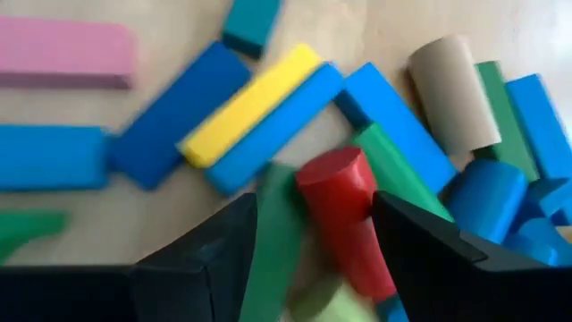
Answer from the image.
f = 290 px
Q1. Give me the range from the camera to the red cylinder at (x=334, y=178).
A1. Roughly 10.6 cm.

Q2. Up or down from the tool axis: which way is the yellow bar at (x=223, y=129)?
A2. Up.

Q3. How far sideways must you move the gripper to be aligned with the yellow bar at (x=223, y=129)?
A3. 3.6 cm left.

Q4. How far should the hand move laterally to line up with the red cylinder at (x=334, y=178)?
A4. 0.8 cm right.

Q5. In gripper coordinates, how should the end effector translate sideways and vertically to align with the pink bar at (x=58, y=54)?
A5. 10.5 cm left and 5.5 cm up.

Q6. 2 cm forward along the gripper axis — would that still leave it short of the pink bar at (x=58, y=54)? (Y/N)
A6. Y.

